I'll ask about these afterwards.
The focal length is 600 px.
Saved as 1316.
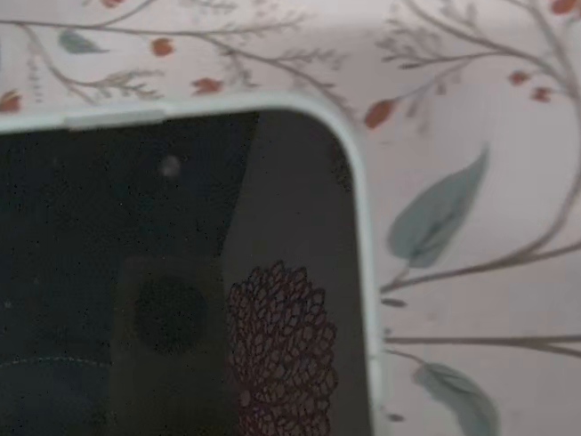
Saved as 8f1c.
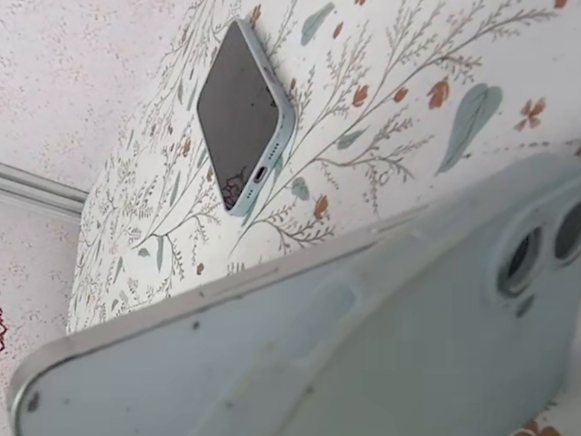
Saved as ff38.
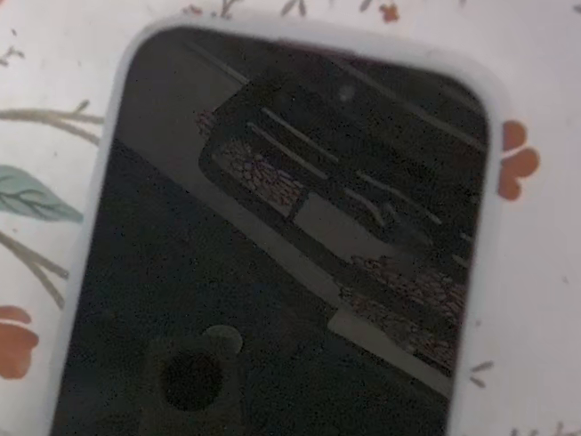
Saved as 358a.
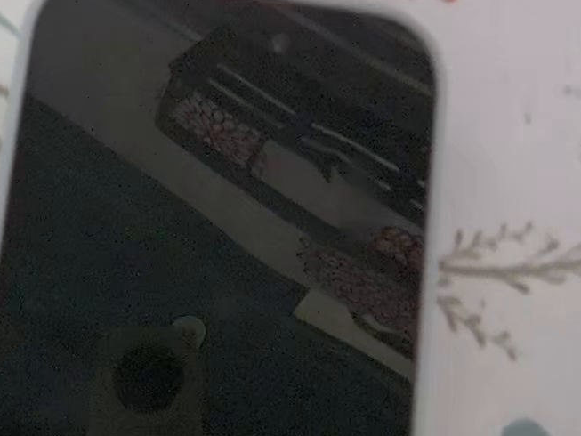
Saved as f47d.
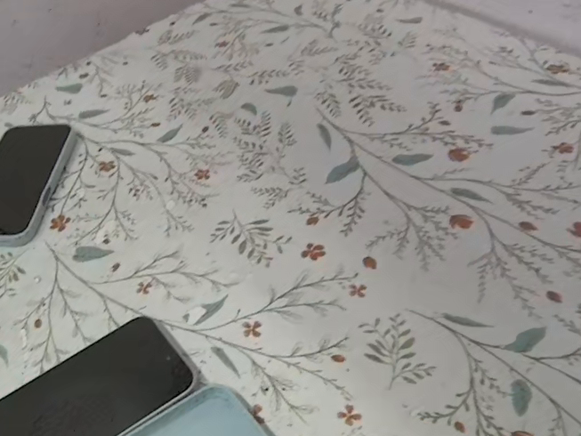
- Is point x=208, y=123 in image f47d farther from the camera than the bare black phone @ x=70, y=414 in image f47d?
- yes
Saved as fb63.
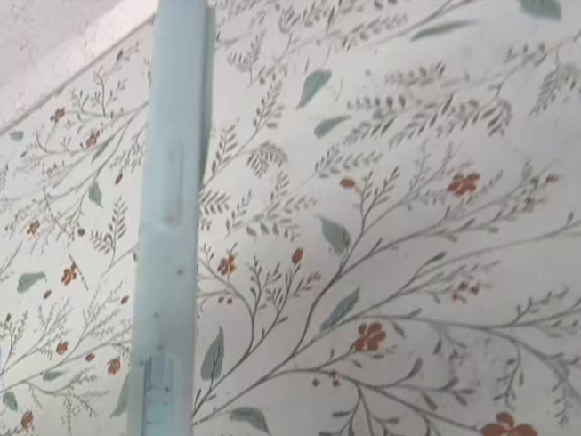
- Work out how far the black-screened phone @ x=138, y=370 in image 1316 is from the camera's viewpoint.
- Close to 0.082 metres.
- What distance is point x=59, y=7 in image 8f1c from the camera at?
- Looks like 0.679 metres.
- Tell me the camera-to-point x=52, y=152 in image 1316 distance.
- Roughly 0.085 metres.
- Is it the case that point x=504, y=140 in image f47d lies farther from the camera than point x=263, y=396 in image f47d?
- yes
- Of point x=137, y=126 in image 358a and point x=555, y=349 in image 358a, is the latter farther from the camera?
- yes
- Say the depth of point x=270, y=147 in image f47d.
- Somewhere near 0.540 metres.
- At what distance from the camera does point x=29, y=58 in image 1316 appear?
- Maybe 0.214 metres.
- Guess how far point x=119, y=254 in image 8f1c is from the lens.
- 0.635 metres.
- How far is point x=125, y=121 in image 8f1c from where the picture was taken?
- The depth is 0.776 metres.
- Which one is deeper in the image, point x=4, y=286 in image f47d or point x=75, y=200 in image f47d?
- My answer is point x=75, y=200 in image f47d.
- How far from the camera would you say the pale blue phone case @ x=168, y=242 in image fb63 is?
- Roughly 0.097 metres.
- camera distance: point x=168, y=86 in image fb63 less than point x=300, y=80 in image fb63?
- yes
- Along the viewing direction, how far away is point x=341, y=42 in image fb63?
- That's 0.446 metres.
